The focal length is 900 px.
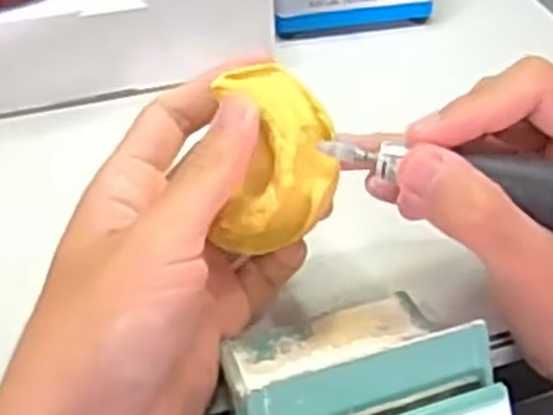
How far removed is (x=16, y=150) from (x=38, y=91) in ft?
0.094

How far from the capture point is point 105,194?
0.318 metres

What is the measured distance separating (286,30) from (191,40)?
0.068m

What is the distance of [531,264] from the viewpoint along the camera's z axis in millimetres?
279

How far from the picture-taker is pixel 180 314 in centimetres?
28.5

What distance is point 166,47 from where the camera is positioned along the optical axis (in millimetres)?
414

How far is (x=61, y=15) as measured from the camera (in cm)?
40.7

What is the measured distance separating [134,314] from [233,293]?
2.66 inches

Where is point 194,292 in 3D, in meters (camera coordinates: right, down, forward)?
(-0.024, 0.026, 0.287)

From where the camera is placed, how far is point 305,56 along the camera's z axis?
0.466 metres

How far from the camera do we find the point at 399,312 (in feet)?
1.119

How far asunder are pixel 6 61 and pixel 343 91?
0.156 m

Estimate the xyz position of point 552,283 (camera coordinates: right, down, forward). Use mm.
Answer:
(88, 25, 282)

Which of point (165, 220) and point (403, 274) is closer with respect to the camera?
point (165, 220)

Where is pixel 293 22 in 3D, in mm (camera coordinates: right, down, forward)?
(9, -94, 462)

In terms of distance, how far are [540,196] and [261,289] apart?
4.64 inches

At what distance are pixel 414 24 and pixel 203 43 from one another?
128 mm

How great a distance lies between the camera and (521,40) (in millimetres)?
475

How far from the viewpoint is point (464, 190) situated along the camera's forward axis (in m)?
0.273
